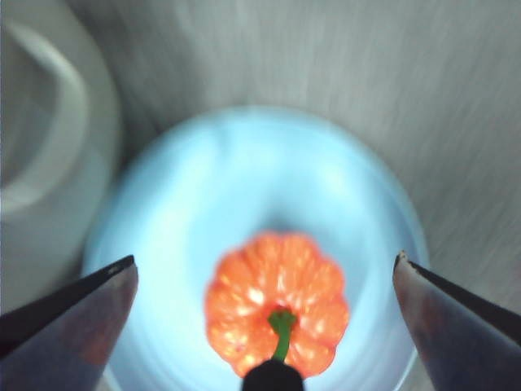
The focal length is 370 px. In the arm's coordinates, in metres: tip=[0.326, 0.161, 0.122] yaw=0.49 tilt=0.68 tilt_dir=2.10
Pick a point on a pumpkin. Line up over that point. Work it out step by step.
Pumpkin: pixel (277, 313)
Going straight down, the gripper lands at: (269, 277)
Error right in the picture ~ 0.004 m
Error up in the picture ~ -0.017 m
Picture right, in the arm's axes = (cos(yaw), sin(yaw)) = (cos(0.49), sin(0.49)) = (0.882, 0.471)
Picture up, in the arm's axes = (-sin(yaw), cos(yaw)) = (-0.471, 0.882)
Move = error right * picture right + error up * picture up = 0.004 * (0.882, 0.471) + (-0.017) * (-0.471, 0.882) = (0.012, -0.013) m
Target = tip + move = (0.326, 0.161) + (0.012, -0.013) = (0.338, 0.148) m
Distance to move = sqrt(0.012**2 + (-0.013)**2) = 0.018 m
Already lined up (within 0.02 m)? 0.018 < 0.02, so yes
